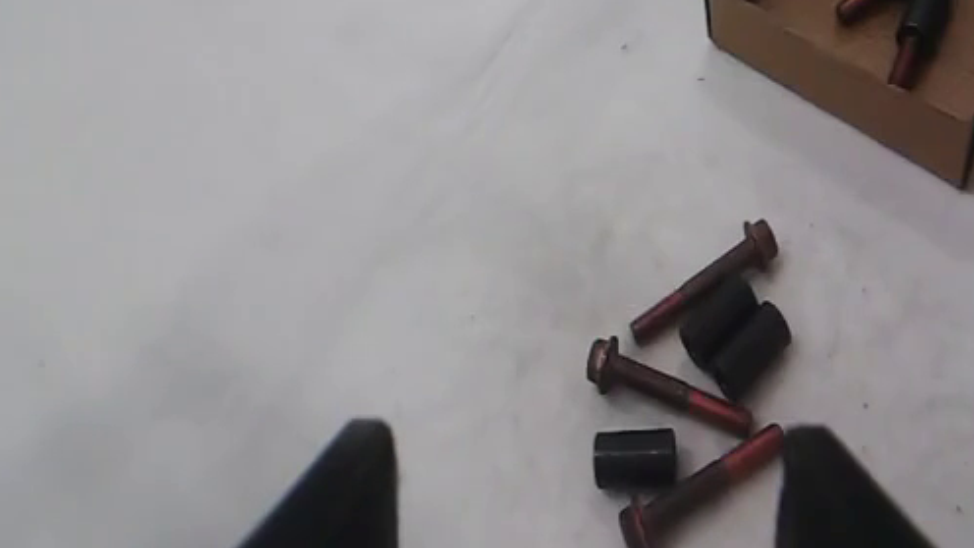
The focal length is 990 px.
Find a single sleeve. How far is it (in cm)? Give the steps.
Position in the image: (635, 458)
Edges: (593, 462), (675, 458)
Size in pixels = sqrt((675 - 593)**2 + (462 - 458)**2) = 82 px
Actual size ~ 3.1 cm
Depth = focal length * actual size / size in pixels = 990 * 3.1 / 82 = 37.4 cm
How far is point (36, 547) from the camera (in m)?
0.405
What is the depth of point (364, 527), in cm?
10.4
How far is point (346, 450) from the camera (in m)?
0.111
